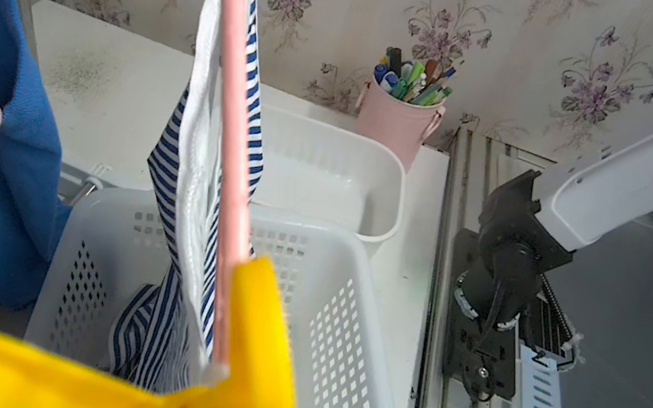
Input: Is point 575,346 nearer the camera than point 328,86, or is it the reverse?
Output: point 575,346
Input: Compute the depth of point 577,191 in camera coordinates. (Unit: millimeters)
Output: 477
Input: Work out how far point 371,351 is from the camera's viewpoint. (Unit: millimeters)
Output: 415
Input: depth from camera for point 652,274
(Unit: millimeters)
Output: 740
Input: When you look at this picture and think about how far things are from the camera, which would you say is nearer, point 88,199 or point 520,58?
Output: point 88,199
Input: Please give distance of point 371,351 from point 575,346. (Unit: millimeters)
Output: 308
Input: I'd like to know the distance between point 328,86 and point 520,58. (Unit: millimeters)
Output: 281
